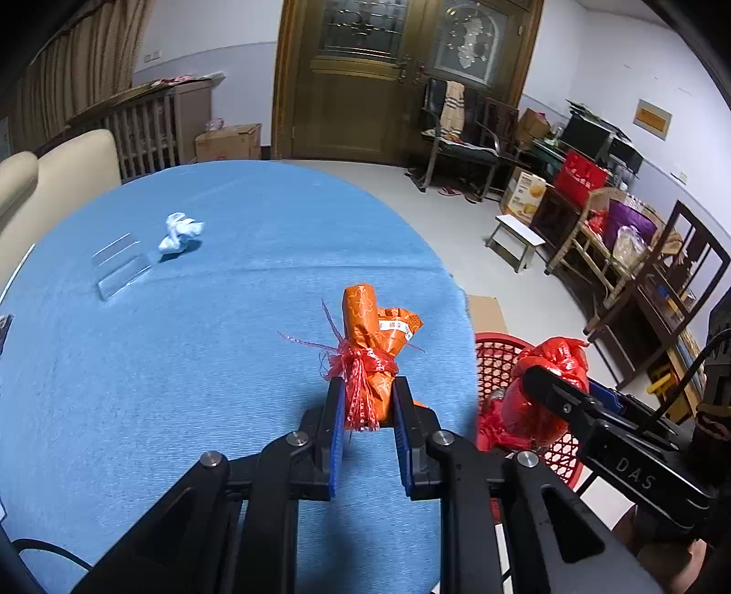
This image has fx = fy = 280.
> Depth estimate for point (467, 237), please. Round it. Use a full sentence.
Relative to the camera, point (467, 237) sits at a depth of 1.6m.
> Does point (227, 366) appear closer to the camera than point (404, 91) in this picture? Answer yes or no.
Yes
> Tell me if point (217, 133) is beyond 0.7m from the camera. Answer yes or no.
Yes
